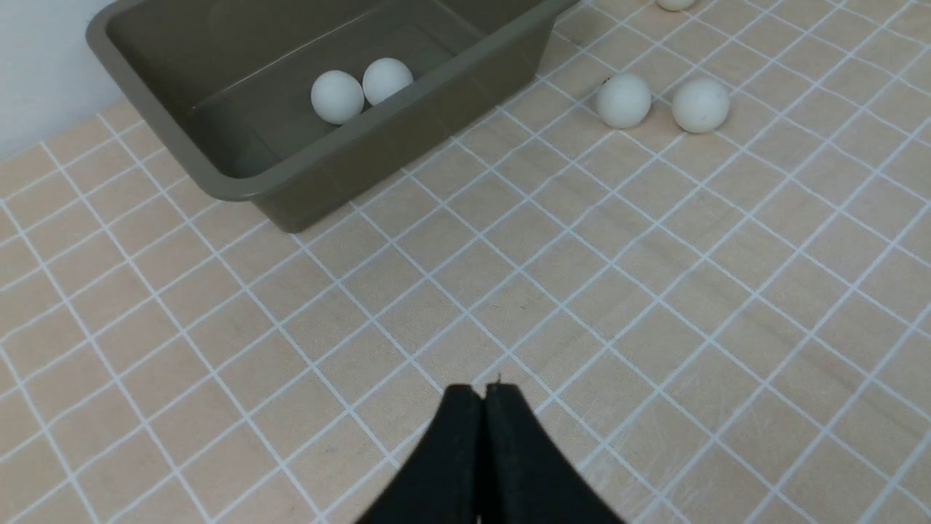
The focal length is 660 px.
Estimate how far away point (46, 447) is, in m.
0.392
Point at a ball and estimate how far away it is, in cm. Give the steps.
Position in the image: (622, 99)
Edge pixels: (605, 82), (642, 119)
Apparent size = √((642 - 605)² + (119 - 82)²) = 52 px
True size ≈ 3.9 cm
Distance from the camera = focal length · true size / apparent size = 660 · 3.9 / 52 = 49.5 cm
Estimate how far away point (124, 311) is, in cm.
44.1
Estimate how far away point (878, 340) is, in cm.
40.0
